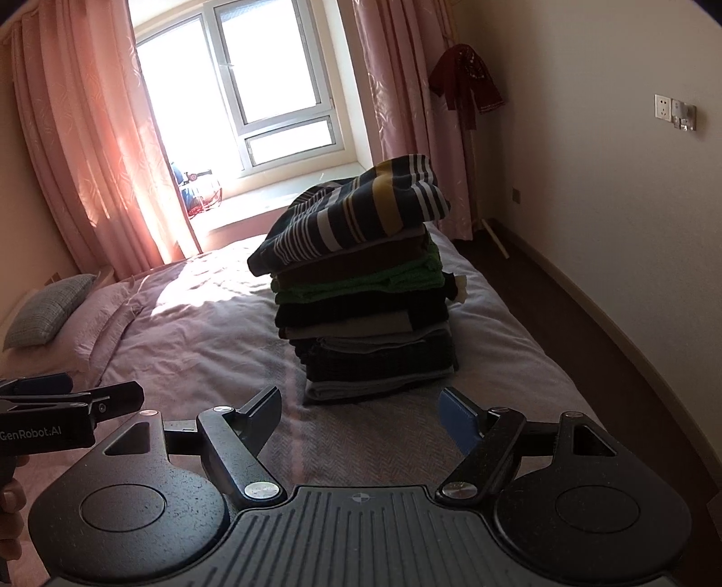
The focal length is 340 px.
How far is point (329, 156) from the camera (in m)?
2.308
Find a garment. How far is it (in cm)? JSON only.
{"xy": [419, 302], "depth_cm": 51.3}
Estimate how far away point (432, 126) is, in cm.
154.3
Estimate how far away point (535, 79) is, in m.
1.109
